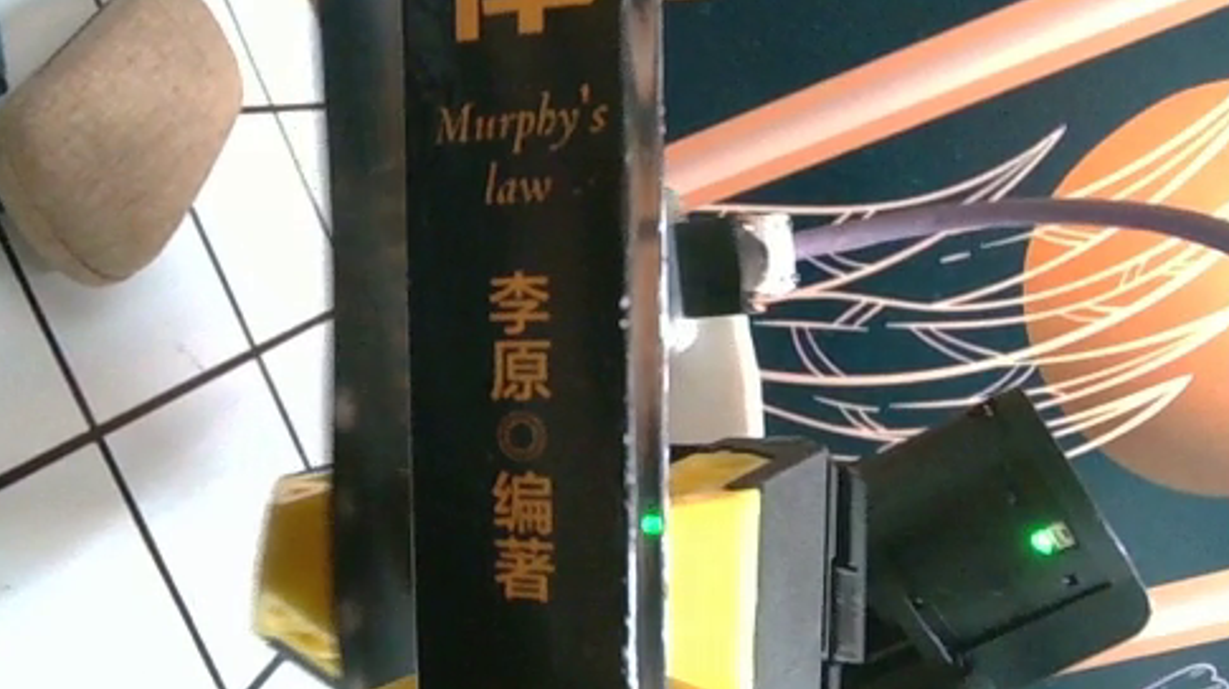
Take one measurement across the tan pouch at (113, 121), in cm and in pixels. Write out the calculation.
Physical size ≈ 6.0 cm
Edges: (54, 58), (191, 204)
Size in pixels = √((191 − 54)² + (204 − 58)²) = 200 px
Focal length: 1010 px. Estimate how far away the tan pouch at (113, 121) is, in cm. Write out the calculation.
Depth = focal length × physical size / size in pixels = 1010 × 6.0 / 200 = 30.3 cm
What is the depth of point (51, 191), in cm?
27.6
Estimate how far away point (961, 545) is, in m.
0.256
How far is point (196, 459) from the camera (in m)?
0.347
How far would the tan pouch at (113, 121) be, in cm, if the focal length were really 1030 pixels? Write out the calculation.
Depth = focal length × physical size / size in pixels = 1030 × 6.0 / 200 = 30.9 cm
